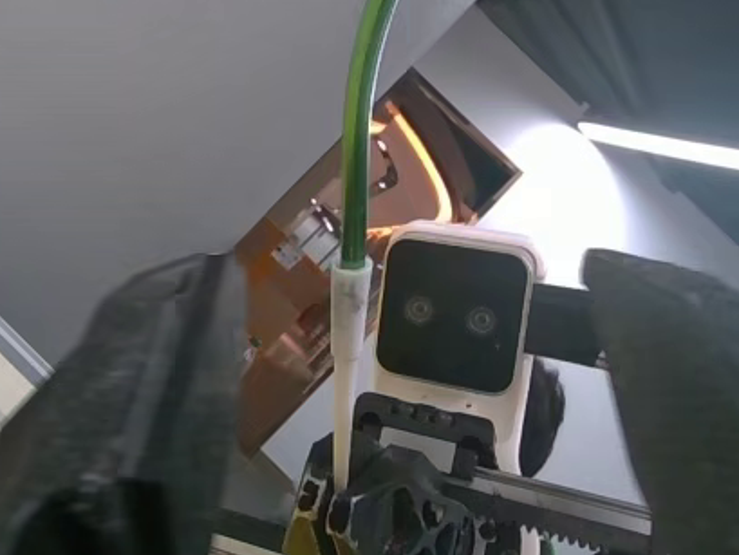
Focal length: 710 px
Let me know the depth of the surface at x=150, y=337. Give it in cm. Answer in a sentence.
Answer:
The surface at x=150, y=337 appears at a camera distance of 7.1 cm.
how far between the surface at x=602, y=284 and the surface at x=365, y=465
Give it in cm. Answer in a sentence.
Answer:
distance from the surface at x=602, y=284 to the surface at x=365, y=465 is roughly 6.6 cm
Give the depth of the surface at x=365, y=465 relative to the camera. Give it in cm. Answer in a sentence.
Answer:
Looking through the camera, the surface at x=365, y=465 is about 13.9 cm away.
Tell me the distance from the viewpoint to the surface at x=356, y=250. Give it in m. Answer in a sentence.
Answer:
Relative to the camera, the surface at x=356, y=250 sits at a depth of 0.105 m.
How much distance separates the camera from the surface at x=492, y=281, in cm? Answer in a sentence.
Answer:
The distance from the camera to the surface at x=492, y=281 is 20.3 cm.
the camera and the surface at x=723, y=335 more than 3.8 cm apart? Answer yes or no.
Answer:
yes
